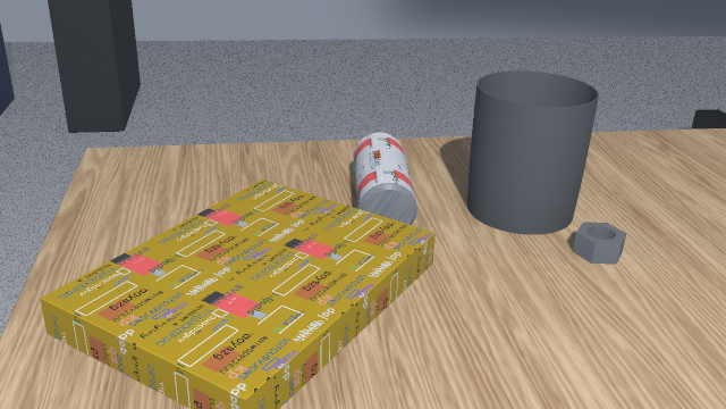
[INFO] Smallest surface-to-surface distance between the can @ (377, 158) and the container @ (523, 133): 0.057 m
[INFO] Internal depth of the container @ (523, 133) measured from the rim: 0.122 m
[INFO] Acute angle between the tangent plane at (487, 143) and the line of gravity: 1 deg
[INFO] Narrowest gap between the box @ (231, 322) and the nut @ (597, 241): 0.130 m
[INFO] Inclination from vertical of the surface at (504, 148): 1 deg
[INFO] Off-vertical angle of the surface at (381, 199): 0 deg
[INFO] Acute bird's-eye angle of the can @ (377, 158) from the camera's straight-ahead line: 4 deg
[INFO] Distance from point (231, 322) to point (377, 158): 0.259 m
